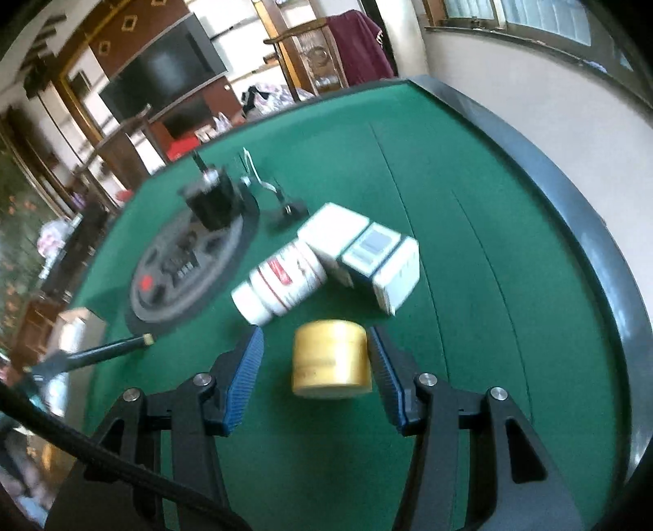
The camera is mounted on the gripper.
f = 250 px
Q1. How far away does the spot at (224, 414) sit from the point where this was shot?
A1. The spot at (224, 414) sits about 2.6 inches away.

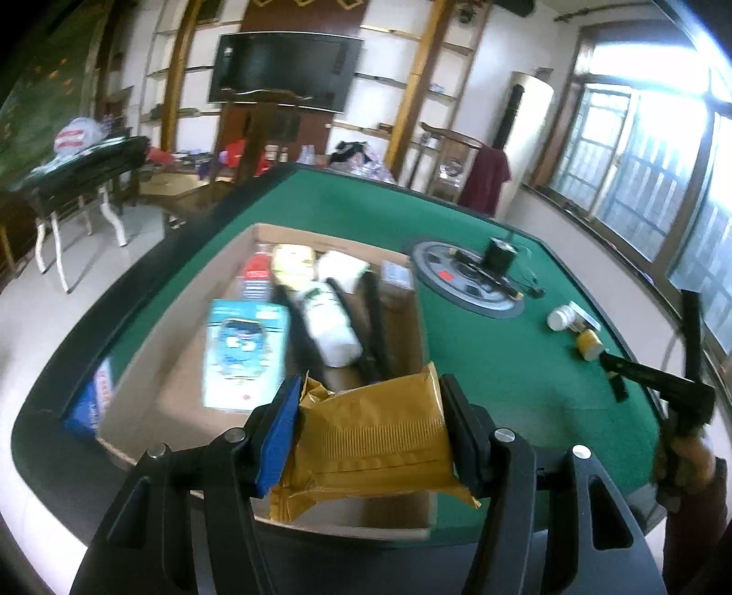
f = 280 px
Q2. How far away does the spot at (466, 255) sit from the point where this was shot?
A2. The spot at (466, 255) sits about 19.4 inches away.

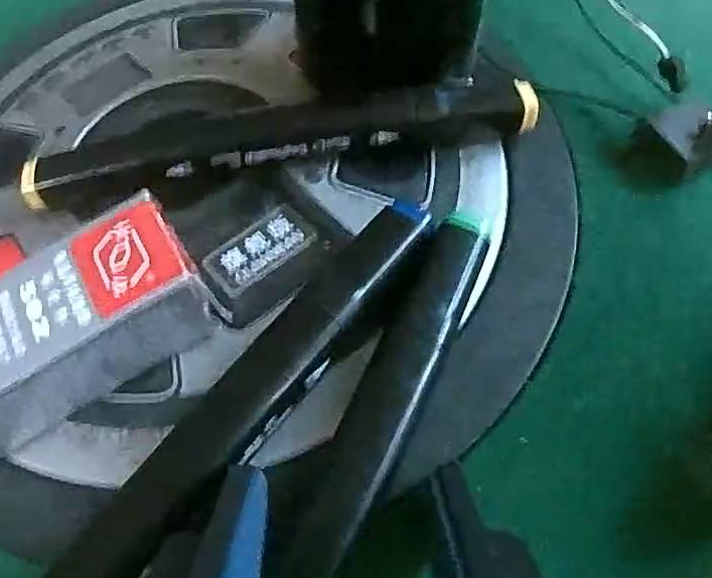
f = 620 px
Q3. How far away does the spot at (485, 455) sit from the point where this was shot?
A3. The spot at (485, 455) sits about 5.1 inches away.

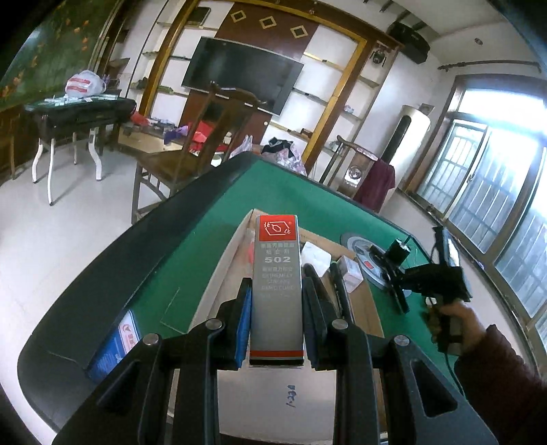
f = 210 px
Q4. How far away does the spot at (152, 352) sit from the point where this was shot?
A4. The spot at (152, 352) sits about 2.2 inches away.

